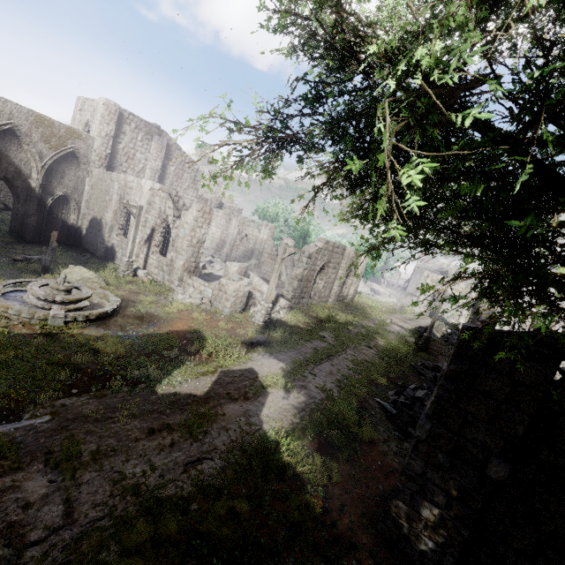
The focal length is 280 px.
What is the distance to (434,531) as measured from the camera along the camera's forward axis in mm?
5277

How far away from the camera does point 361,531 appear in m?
5.74

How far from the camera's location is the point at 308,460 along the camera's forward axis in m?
7.09

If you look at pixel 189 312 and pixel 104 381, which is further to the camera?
pixel 189 312

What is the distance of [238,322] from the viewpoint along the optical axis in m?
15.2

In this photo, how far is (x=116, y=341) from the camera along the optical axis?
380 inches

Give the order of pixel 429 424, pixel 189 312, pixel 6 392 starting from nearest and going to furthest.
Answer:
pixel 429 424 → pixel 6 392 → pixel 189 312

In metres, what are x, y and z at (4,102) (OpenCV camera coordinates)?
(-19.27, -12.47, 19.61)

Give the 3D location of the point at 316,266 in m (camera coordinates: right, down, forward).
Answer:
(2.79, -1.34, 23.22)

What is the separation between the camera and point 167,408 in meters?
7.44

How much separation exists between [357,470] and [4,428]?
25.9 ft

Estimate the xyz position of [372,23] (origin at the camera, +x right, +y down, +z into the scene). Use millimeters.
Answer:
(836, -2417, 2635)

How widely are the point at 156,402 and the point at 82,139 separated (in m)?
26.5

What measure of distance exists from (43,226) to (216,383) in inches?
978

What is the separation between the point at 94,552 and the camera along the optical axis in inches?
163

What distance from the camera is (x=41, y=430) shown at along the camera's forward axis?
5789mm

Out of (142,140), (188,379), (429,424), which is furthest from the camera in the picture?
(142,140)

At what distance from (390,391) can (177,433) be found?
9.39 m

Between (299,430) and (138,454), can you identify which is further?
(299,430)

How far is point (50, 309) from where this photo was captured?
1027cm

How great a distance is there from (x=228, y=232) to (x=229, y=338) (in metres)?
25.2

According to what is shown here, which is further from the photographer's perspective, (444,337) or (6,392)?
(444,337)

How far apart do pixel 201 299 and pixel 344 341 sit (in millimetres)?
8824
